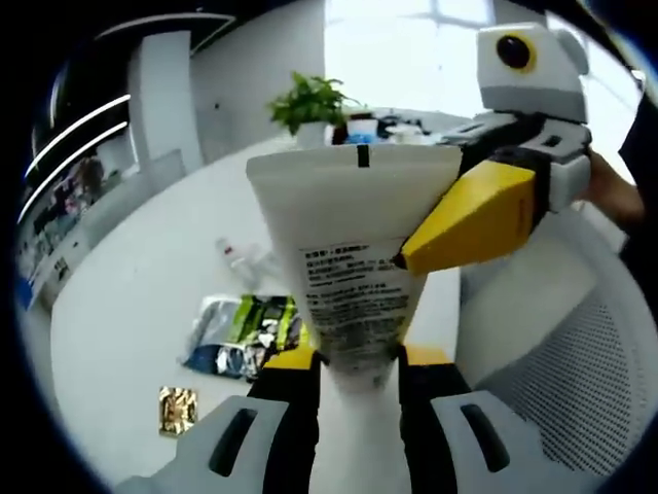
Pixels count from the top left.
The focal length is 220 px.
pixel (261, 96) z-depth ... 75in
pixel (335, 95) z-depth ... 29in
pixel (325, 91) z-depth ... 28in
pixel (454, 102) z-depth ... 60in
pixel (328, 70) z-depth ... 64in
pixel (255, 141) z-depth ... 91in
